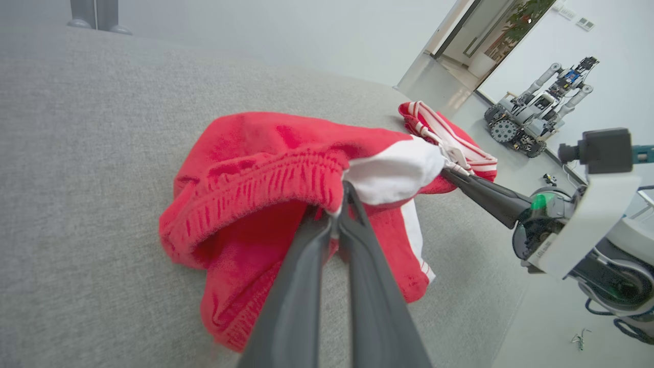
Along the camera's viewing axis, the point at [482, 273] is 0.29 meters out.
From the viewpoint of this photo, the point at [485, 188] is 0.23 meters away.
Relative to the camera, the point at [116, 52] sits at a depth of 0.23 meters.
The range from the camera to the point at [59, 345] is 0.10 meters.
